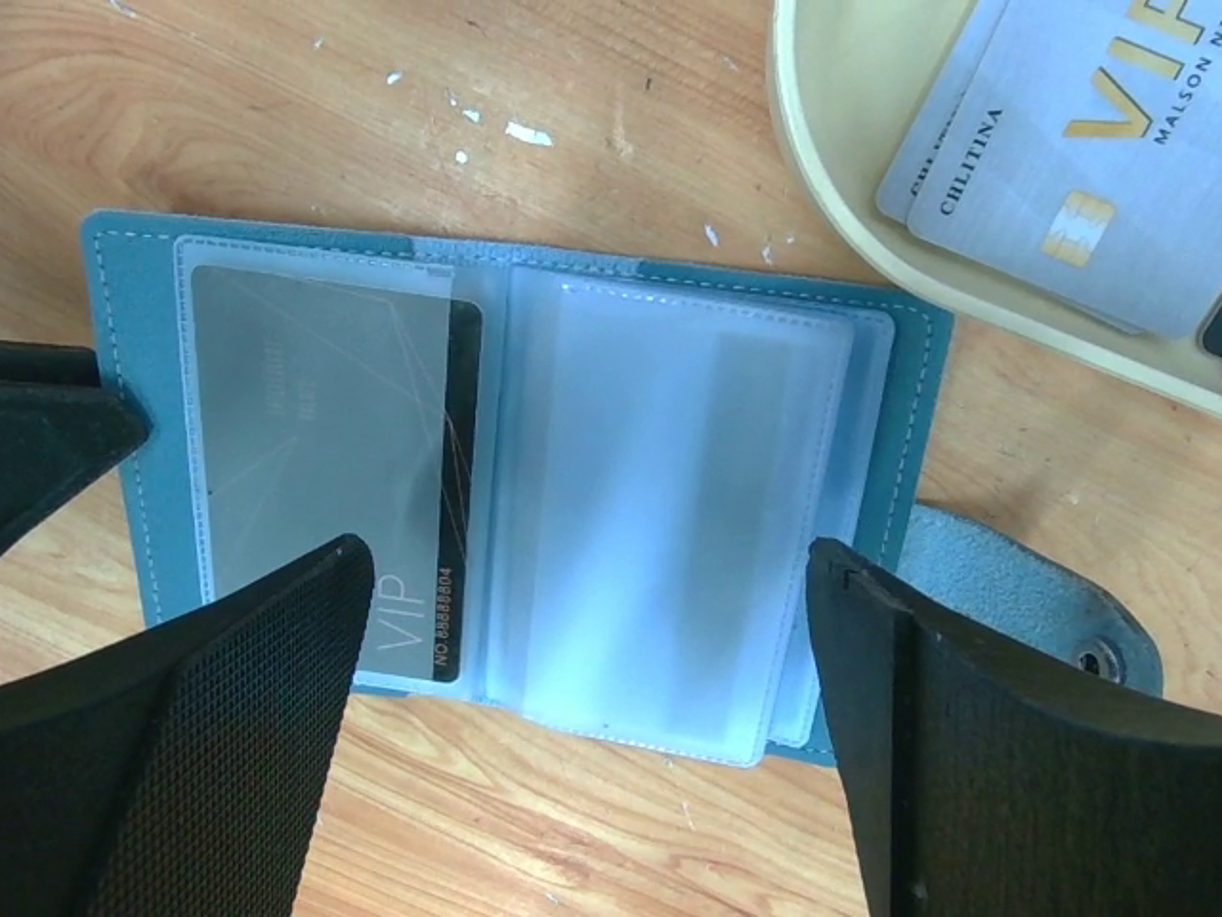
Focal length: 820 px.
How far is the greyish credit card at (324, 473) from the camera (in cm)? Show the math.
Real span ≈ 5.3 cm
Edges: (202, 465), (469, 483)
Span in pixels = √((469 − 202)² + (483 − 465)²) = 268 px
Depth = focal length × real span / span in pixels = 820 × 5.3 / 268 = 16.2 cm
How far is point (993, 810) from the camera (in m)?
0.076
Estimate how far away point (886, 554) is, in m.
0.160
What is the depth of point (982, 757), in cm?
7.8
